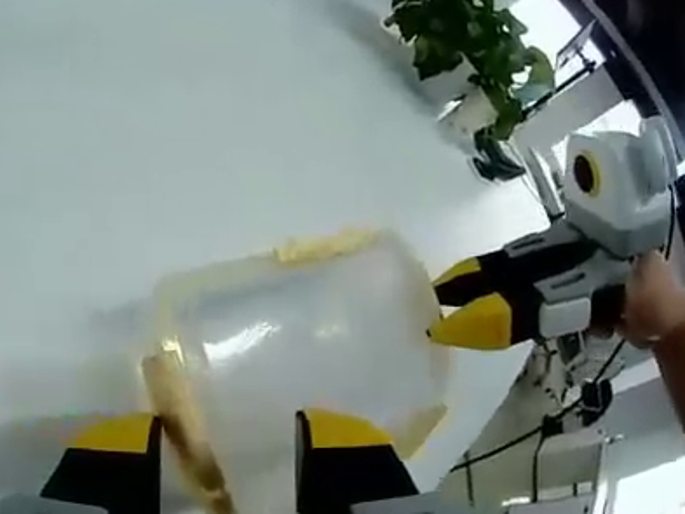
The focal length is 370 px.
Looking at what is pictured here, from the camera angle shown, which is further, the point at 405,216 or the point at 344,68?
the point at 344,68

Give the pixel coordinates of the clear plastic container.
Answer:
(302, 344)

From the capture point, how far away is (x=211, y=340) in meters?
0.166

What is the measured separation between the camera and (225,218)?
0.228m

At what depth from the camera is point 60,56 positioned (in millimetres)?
171

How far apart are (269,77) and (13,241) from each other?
0.275 meters

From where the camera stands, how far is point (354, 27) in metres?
0.578

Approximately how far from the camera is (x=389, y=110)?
1.623 feet

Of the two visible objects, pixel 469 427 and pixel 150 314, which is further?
pixel 469 427

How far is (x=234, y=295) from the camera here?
18.2cm

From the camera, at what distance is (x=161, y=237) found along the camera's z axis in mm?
191

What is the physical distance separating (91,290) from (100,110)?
0.396 feet

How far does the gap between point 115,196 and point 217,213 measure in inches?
2.62

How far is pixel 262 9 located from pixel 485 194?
51.3cm

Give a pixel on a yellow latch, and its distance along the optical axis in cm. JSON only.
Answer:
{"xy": [180, 422], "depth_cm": 10.0}

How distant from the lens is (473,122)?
2.264ft

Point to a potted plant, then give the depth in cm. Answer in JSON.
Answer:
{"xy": [467, 30], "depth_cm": 53.3}

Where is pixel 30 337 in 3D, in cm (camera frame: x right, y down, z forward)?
(-13.9, 4.0, 12.1)

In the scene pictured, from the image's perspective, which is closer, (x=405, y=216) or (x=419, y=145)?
(x=405, y=216)

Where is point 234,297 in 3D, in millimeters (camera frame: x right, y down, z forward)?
(-54, 21, 181)
